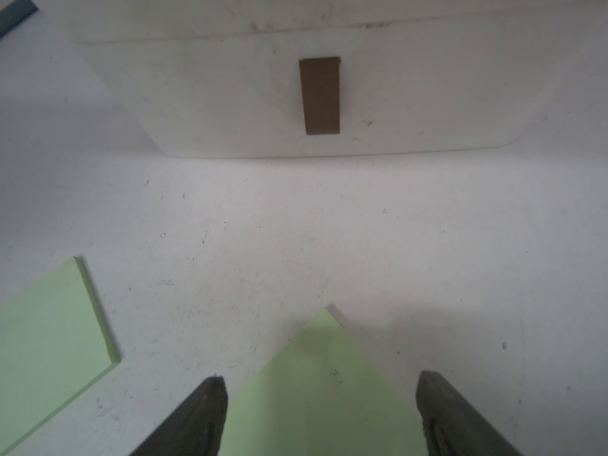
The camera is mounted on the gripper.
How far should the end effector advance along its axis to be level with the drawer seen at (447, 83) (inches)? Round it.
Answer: Still 3 in.
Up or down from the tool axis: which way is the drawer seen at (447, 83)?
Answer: Go up.
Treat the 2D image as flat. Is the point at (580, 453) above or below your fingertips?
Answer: In the 2D image, the point at (580, 453) is below the fingertips.
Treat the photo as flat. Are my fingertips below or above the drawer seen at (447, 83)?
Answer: The fingertips appear below the drawer seen at (447, 83) in the photo.
